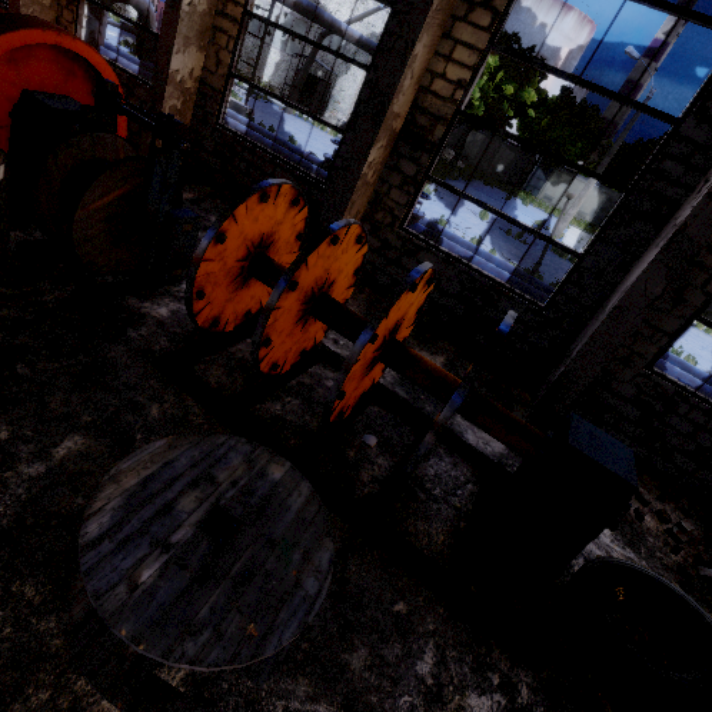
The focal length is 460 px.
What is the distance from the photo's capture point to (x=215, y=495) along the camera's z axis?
3114 mm

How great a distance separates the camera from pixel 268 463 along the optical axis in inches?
139

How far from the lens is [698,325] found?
22768 mm

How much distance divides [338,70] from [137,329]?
31.9m

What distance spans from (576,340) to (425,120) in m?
4.28

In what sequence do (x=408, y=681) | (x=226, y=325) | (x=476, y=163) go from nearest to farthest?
(x=408, y=681), (x=226, y=325), (x=476, y=163)

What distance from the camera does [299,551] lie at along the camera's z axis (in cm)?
306

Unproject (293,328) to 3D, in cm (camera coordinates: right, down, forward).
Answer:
(-68, -31, 488)

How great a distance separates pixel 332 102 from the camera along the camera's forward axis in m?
31.4

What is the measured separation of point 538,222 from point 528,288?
74.1 ft

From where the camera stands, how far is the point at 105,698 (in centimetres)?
264

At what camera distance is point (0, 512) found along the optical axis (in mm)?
3145

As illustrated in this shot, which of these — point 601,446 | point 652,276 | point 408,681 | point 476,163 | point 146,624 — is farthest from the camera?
point 476,163

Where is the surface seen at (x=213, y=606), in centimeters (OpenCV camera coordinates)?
(-79, 138, 257)

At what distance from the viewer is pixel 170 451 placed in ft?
10.6

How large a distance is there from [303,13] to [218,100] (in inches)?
572

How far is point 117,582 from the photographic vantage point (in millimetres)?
2456

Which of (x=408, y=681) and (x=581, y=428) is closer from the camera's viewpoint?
(x=408, y=681)

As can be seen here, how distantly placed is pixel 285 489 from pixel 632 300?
540 cm

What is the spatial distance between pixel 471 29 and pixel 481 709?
8126 mm

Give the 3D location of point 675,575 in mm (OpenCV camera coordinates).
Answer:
(3961, 2710, 6060)

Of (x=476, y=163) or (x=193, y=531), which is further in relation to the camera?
(x=476, y=163)

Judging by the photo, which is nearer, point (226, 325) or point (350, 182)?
point (226, 325)
